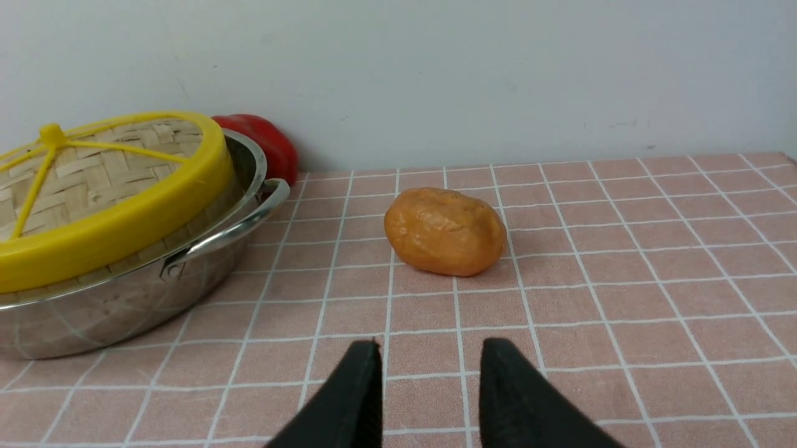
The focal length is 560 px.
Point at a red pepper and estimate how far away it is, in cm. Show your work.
Pixel: (245, 123)
Endpoints: (237, 114), (296, 178)
Size in the image = √((296 − 237)² + (178 − 114)²) = 87 px
True size ≈ 8.1 cm
Distance = focal length × true size / size in the image = 560 × 8.1 / 87 = 52.1 cm
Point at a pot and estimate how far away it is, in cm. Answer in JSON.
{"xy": [70, 322], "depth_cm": 34.5}
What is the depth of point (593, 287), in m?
0.39
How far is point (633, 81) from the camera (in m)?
0.52
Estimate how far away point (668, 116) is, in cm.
53.9
